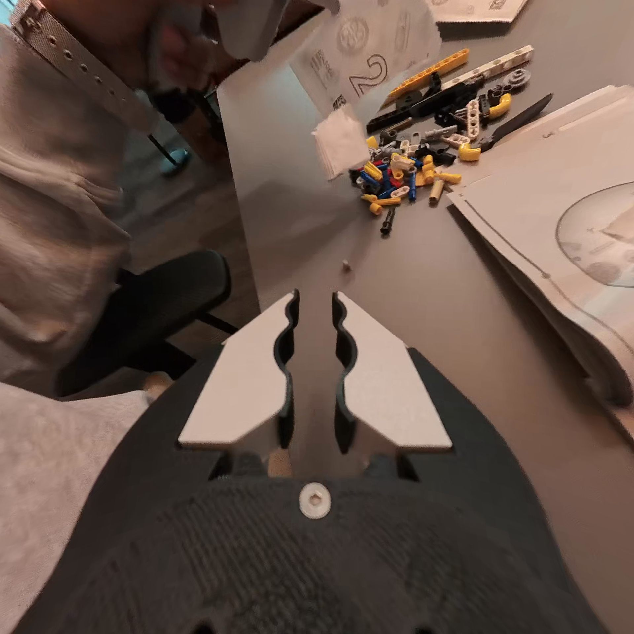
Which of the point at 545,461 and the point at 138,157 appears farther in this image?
the point at 138,157

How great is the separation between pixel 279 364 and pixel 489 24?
386 millimetres

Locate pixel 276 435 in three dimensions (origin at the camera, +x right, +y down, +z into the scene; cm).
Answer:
(-1.1, 3.2, 7.1)

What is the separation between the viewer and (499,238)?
0.551ft

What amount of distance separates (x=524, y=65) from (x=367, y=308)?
0.25 m

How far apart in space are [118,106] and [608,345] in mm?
334

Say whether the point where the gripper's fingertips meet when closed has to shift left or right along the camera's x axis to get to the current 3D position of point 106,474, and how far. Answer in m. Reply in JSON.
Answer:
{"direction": "left", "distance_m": 0.046}

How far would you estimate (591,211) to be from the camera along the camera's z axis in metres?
0.15

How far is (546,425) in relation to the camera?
0.14m

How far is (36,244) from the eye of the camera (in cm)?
21.6

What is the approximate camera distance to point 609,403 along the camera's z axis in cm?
13.0

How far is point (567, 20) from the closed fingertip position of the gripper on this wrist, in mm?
327

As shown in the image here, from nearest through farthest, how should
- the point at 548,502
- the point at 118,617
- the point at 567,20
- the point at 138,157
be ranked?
the point at 118,617, the point at 548,502, the point at 567,20, the point at 138,157

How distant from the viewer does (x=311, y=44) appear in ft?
0.59

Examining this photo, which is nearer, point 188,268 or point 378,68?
point 378,68

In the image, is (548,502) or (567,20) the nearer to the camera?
(548,502)

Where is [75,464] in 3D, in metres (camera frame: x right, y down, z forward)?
(-0.155, 0.095, 0.171)

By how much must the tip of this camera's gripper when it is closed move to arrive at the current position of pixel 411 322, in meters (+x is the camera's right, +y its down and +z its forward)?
(0.065, 0.018, 0.030)

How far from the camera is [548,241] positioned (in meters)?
0.15

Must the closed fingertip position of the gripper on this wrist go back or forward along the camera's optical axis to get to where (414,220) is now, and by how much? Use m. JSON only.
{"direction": "forward", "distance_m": 0.058}

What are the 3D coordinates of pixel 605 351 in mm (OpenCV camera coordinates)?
(127, 15, 117)

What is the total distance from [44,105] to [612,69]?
409 millimetres

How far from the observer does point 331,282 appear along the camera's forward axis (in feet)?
0.71

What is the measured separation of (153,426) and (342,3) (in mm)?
253

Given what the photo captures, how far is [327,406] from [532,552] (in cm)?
14.1

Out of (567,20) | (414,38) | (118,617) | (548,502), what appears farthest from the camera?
(567,20)

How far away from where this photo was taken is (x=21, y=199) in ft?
0.67
